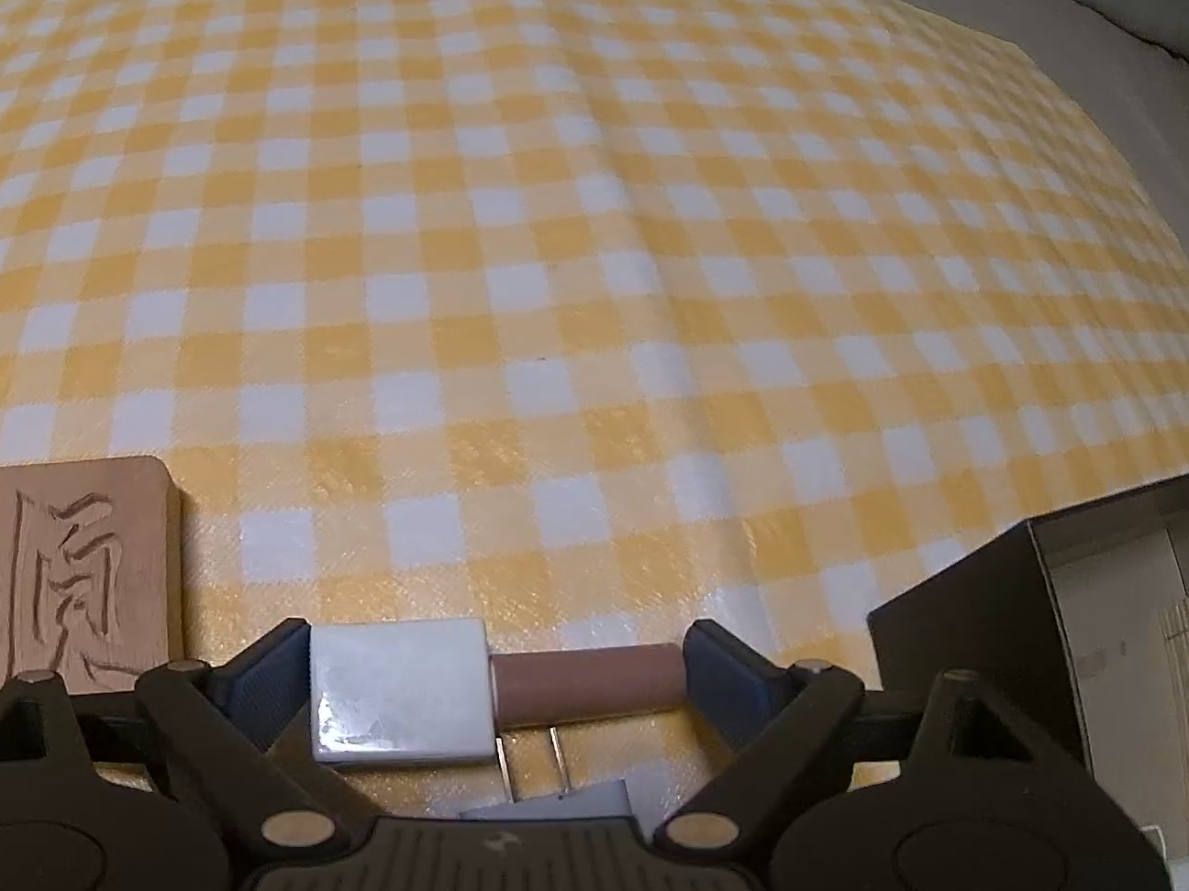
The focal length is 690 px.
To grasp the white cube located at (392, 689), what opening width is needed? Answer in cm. 3.7 cm.
